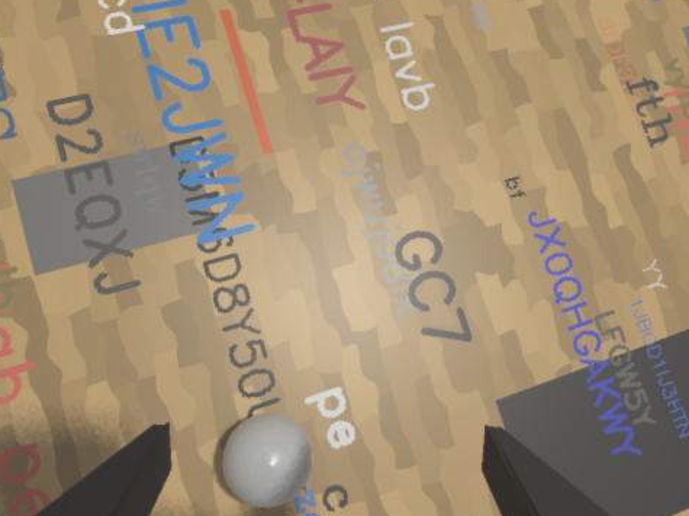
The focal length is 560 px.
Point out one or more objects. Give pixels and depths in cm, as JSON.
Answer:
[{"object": "ball", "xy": [267, 460], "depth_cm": 20.6}]

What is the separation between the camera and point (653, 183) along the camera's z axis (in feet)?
0.973

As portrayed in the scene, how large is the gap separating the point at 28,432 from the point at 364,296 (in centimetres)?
15.0

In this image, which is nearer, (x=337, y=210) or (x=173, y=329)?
(x=173, y=329)

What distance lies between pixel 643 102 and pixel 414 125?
0.431 feet

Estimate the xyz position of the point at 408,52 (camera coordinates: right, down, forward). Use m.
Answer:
(0.032, -0.104, 0.284)

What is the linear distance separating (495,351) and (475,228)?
0.197 ft

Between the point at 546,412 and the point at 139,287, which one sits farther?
the point at 546,412

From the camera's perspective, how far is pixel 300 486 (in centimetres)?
21.3

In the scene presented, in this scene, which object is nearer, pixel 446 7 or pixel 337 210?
pixel 337 210

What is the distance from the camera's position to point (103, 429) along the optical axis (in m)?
0.230

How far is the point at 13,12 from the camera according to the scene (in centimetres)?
25.2

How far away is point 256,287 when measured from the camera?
9.86 inches

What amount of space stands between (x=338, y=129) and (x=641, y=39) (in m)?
0.182

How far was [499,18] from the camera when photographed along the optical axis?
297 mm

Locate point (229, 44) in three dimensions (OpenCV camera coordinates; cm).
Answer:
(-5.5, -10.2, 26.7)

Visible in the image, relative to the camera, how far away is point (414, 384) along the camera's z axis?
0.256m

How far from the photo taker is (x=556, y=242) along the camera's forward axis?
0.921ft
